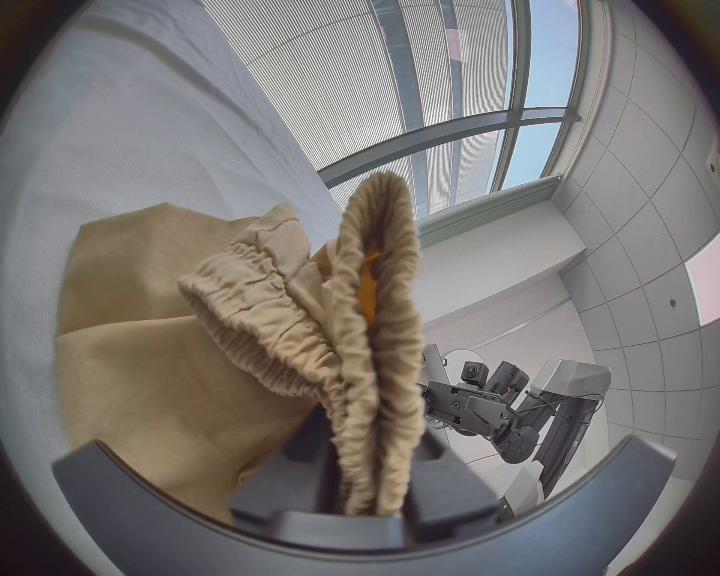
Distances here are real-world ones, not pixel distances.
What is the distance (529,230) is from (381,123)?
80.28 inches

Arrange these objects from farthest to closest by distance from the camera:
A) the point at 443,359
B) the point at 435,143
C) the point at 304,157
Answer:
the point at 443,359, the point at 435,143, the point at 304,157

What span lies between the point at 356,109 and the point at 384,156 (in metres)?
0.355

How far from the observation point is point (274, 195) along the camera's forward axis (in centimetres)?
39.5

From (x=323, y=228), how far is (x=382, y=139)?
0.930 meters

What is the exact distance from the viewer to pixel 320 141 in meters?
1.010

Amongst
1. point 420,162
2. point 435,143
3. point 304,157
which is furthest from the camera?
point 420,162

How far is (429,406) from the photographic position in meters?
0.234

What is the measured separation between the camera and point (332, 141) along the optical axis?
1.038 meters

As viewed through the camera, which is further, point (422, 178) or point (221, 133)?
point (422, 178)

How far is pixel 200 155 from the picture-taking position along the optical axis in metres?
0.194

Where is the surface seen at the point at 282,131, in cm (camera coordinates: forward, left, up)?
(65.4, 32.3, 66.6)

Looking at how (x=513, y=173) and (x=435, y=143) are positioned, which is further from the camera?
(x=513, y=173)

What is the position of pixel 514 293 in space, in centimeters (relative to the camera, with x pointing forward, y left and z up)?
(207.6, -199.1, -6.8)

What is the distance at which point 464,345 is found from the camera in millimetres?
2290

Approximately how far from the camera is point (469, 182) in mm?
1557

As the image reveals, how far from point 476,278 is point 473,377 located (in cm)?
193.6

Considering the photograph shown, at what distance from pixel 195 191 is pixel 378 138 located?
1.321 meters

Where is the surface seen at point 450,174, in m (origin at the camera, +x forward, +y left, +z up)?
(1.426, -0.784, 0.976)

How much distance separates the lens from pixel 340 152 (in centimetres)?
112.9

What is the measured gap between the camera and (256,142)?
0.377 m

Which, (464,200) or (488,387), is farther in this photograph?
(464,200)

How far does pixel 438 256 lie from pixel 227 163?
6.734 feet
